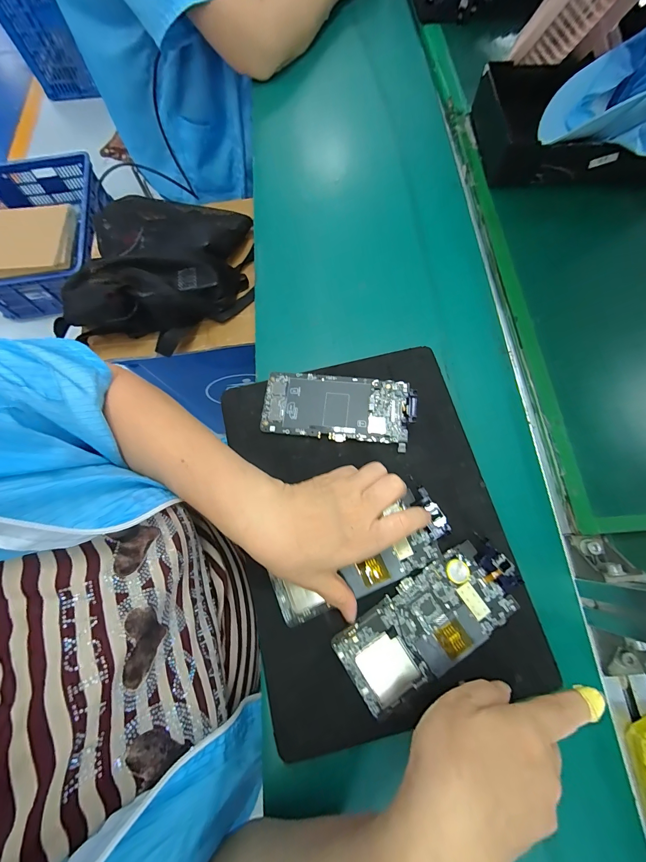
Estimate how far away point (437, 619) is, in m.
0.291
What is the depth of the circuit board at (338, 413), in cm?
36.8
